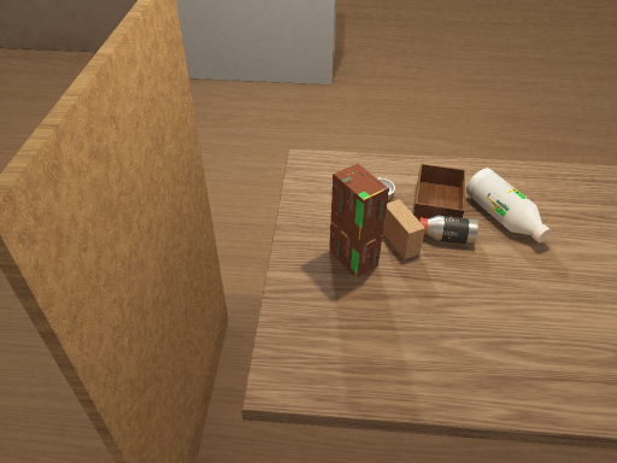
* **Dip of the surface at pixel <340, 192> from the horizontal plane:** 90 deg
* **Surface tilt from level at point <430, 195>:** 0 deg
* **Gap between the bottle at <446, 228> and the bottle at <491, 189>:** 0.047 m
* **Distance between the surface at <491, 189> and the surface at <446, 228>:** 0.129 m
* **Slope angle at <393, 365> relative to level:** 0 deg
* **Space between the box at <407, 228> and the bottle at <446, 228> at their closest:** 0.015 m
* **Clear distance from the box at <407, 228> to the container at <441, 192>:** 0.033 m
